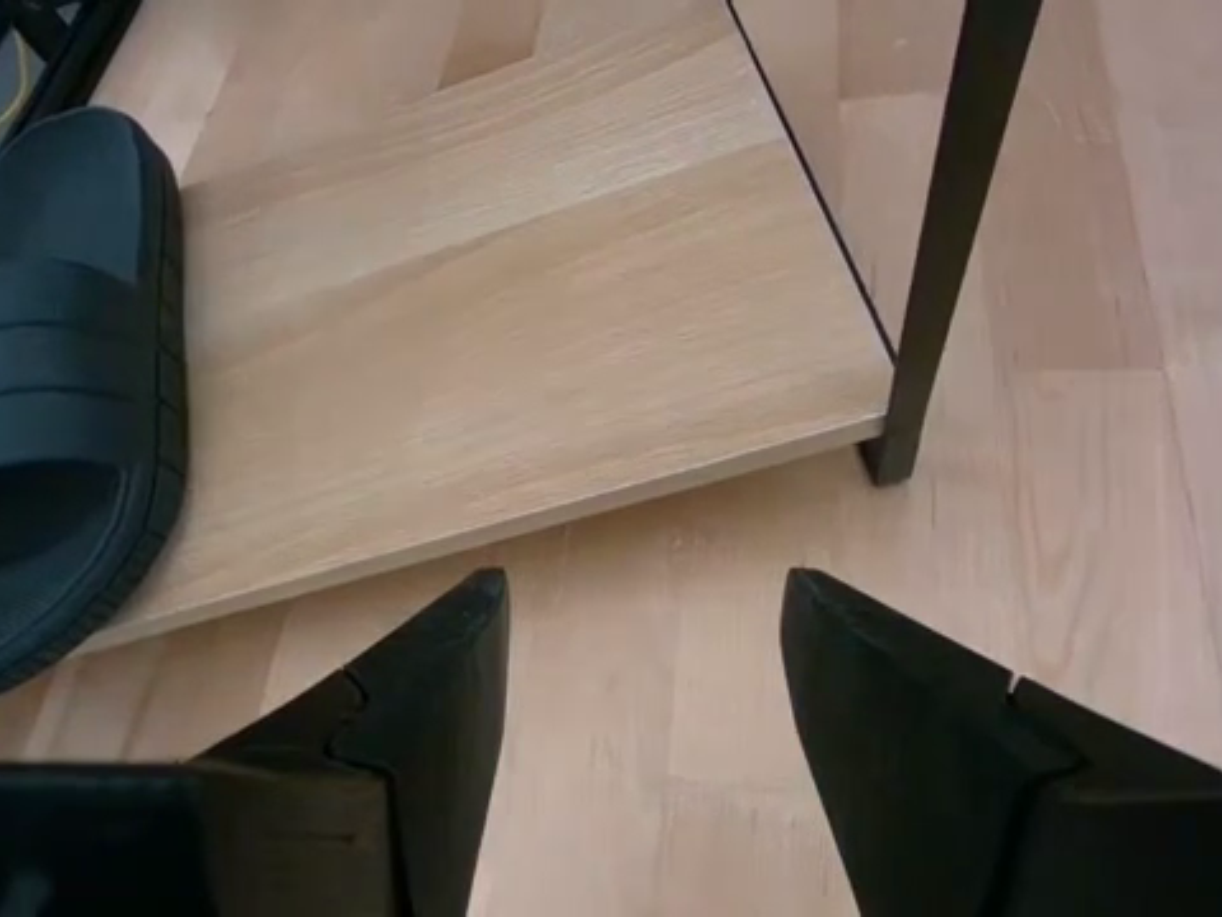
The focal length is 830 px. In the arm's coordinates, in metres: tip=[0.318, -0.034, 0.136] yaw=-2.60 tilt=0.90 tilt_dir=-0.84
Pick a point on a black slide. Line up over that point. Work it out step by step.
Black slide: at (11, 373)
Going straight down, the gripper lands at: (712, 792)
Gap right in the image ≈ -0.191 m
Gap up in the image ≈ 0.109 m
Image right, in the arm's axes = (cos(yaw), sin(yaw)) = (cos(-2.60), sin(-2.60)) = (-0.857, -0.516)
Image up, in the arm's axes = (-sin(yaw), cos(yaw)) = (0.516, -0.857)
Move = gap right · image right + gap up · image up = -0.191 · (-0.857, -0.516) + 0.109 · (0.516, -0.857) = (0.220, 0.005) m
Goal = tip + move = (0.318, -0.034) + (0.220, 0.005) = (0.538, -0.029) m
Distance to move = √(0.220² + 0.005²) = 0.220 m
Already lined up (within 0.02 m)? 0.220 ≥ 0.02, so no
